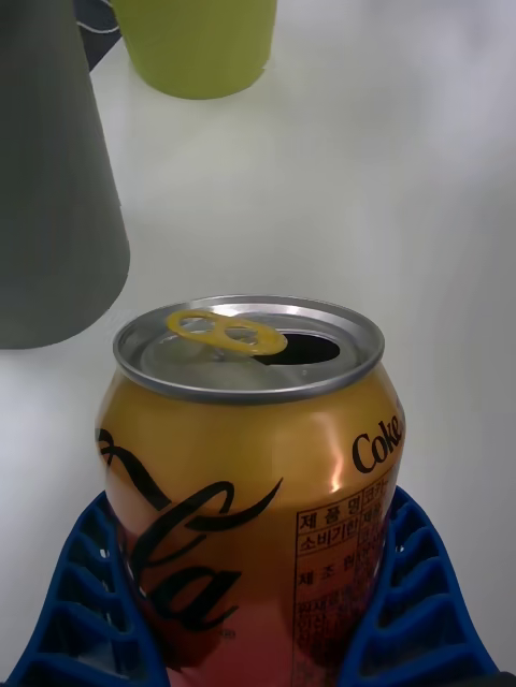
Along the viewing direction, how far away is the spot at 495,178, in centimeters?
About 43.1 centimeters.
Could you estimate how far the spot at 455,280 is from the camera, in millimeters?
380 millimeters from the camera.
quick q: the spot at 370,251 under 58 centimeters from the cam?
yep
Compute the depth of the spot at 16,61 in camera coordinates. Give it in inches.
Looks like 6.3 inches.
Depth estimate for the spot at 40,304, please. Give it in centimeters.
Depth: 28.1 centimeters.
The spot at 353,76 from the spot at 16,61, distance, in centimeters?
Roughly 42.7 centimeters.
